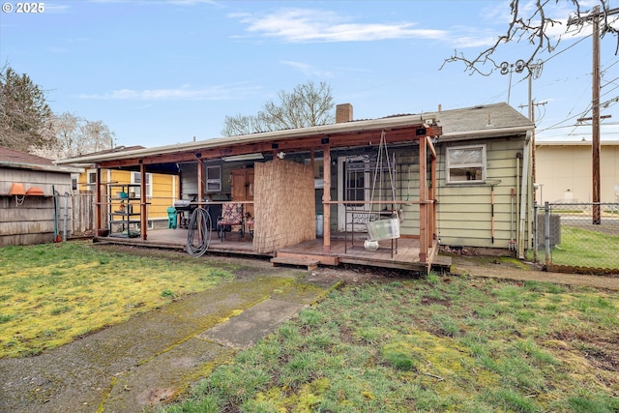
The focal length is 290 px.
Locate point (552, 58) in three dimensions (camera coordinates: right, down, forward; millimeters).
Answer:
(2124, -1292, 2557)

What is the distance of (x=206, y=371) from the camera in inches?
76.4

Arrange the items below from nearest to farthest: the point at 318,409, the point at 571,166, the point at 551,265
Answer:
1. the point at 318,409
2. the point at 551,265
3. the point at 571,166

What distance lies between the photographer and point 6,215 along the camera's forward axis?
7.70 meters

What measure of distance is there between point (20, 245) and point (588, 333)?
1162 cm

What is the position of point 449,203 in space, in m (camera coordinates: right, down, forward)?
(3.28, -0.07, 6.88)

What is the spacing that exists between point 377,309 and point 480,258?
13.5ft

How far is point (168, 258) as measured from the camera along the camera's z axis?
20.1ft

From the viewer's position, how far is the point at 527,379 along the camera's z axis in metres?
1.91

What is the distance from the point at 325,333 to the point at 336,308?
70 cm

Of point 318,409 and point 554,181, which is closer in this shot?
point 318,409

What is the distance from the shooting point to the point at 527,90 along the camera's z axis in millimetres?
15469

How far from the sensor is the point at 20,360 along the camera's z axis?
2129 mm

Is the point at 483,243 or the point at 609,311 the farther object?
the point at 483,243

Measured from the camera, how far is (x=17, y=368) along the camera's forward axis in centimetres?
203

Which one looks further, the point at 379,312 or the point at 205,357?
the point at 379,312

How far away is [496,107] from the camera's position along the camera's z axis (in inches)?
327

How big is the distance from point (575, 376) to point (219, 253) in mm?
5769

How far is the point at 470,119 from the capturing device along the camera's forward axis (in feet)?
24.3

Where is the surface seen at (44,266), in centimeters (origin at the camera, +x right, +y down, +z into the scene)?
(-477, 108, 528)

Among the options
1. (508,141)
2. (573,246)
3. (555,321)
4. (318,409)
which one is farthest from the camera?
(573,246)

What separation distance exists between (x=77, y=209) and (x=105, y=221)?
120 centimetres

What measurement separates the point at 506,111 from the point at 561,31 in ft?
19.7
